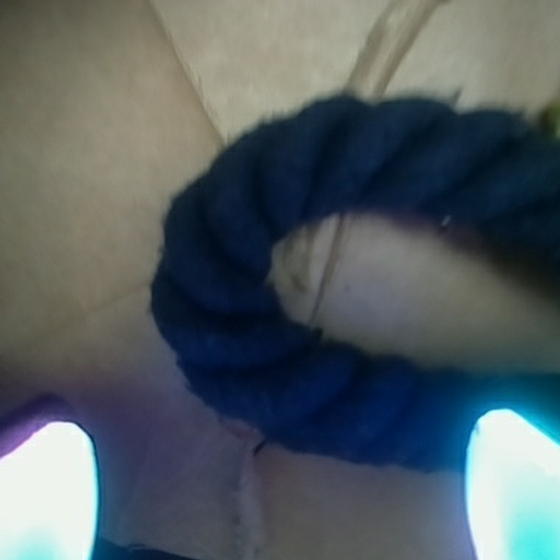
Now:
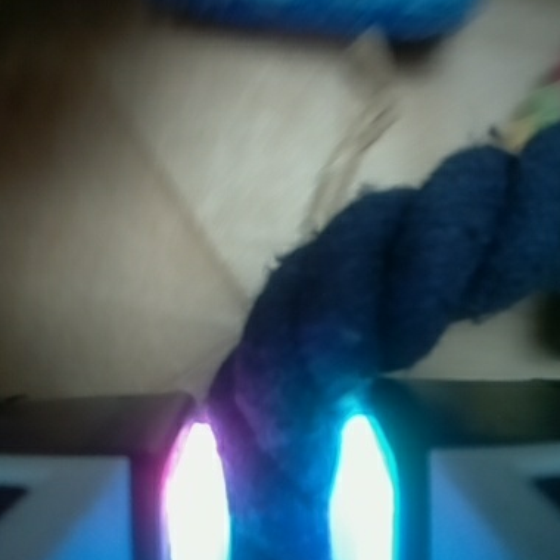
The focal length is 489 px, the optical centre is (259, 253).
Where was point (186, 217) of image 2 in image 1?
[178, 68]
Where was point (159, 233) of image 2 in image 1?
[139, 87]
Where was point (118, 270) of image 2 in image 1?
[79, 133]
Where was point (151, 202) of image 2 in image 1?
[131, 42]
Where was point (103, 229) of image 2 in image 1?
[63, 73]
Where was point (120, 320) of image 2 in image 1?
[76, 201]
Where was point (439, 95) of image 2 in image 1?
out of view
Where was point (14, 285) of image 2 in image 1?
out of view
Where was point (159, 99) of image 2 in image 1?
out of view
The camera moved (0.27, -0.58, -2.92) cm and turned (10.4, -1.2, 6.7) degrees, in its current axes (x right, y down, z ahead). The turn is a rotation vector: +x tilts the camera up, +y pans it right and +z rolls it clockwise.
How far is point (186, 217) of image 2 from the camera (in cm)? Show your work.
Same point in image 1: (178, 68)
Lens distortion: small
Without the rotation = (178, 68) rotated by (-10.4, 1.2, -6.7) degrees = (177, 174)
Shift in y = 174 − 217 = -43 px
Pixels from centre = 174 − 253 = -79 px
Depth = (focal length × move down − pixels from centre × move ahead) / shift = (489 × (-0.58) − (-79) × (-2.92)) / (-43) = (-283.62 − 230.68) / (-43) = -514.3 / (-43) = 12.0 cm
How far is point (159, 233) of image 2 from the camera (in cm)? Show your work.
Same point in image 1: (139, 87)
Lens distortion: small
Without the rotation = (139, 87) rotated by (-10.4, 1.2, -6.7) degrees = (142, 195)
Shift in y = 195 − 233 = -38 px
Pixels from centre = 195 − 253 = -58 px
Depth = (focal length × move down − pixels from centre × move ahead) / shift = (489 × (-0.58) − (-58) × (-2.92)) / (-38) = (-283.62 − 169.36) / (-38) = -452.98 / (-38) = 11.9 cm
